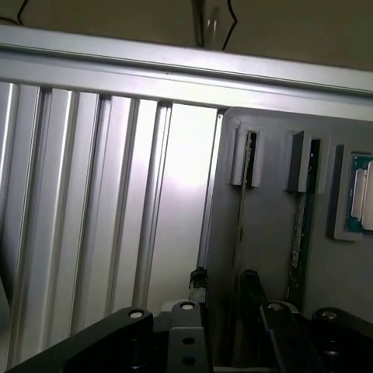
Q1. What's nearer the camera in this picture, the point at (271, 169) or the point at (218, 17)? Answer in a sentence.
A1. Between the point at (271, 169) and the point at (218, 17), the lens is nearest to the point at (271, 169).

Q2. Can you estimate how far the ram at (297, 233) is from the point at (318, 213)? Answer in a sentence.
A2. A straight line from the point at (318, 213) to the ram at (297, 233) would be 2.0 centimetres long.

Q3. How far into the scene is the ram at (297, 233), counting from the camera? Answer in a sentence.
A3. The range from the camera to the ram at (297, 233) is 18.2 centimetres.

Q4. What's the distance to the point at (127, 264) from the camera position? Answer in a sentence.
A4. The distance from the camera to the point at (127, 264) comes out to 20.1 centimetres.

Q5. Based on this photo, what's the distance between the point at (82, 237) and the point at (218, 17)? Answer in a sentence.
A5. As the crow flies, the point at (82, 237) to the point at (218, 17) is 104.7 centimetres.

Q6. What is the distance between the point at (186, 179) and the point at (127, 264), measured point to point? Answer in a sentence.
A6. The point at (186, 179) and the point at (127, 264) sit about 6.7 centimetres from each other.

